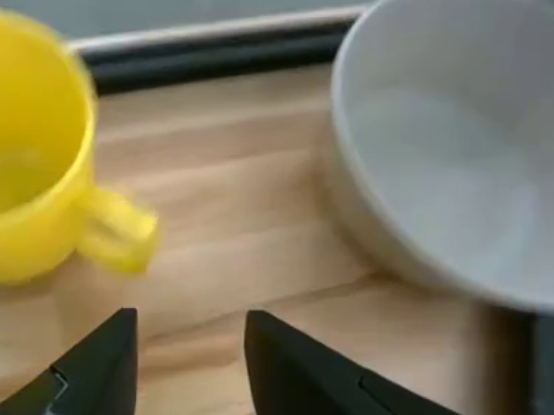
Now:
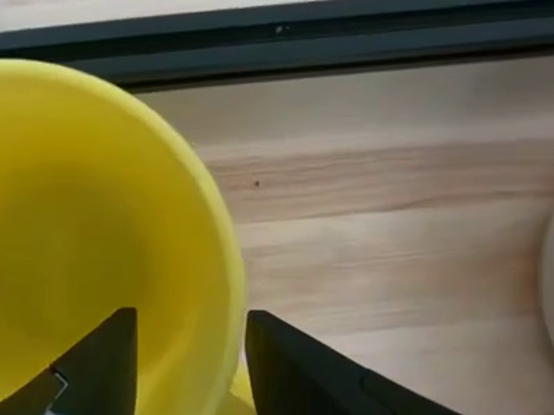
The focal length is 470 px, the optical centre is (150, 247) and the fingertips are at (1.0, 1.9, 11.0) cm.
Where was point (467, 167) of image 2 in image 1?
[267, 131]
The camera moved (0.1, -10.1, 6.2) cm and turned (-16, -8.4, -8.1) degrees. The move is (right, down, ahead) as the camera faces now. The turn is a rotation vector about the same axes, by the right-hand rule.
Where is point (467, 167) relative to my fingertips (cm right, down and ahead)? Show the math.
Match in image 1: (267, 131)
Lens distortion: small
With the camera's turn undone = (267, 131) rotated by (16, 8.4, 8.1) degrees = (391, -7)
Shift in y = -7 - 167 = -174 px
Pixels from centre = -7 - 247 = -254 px
Depth = (focal length * move down - pixels from centre * move ahead) / shift = (470 * (-10.1) - (-254) * 6.2) / (-174) = (-4747 - (-1574.8)) / (-174) = -3172.2 / (-174) = 18.2 cm
Right of the camera ~ 12.4 cm
Down from the camera ~ -3.2 cm
Offset = (right, down, depth) - fingertips = (12.4, -3.2, 18.2) - (1.0, 1.9, 11.0) = (11.4, -5.1, 7.2) cm
Between the fingers? no
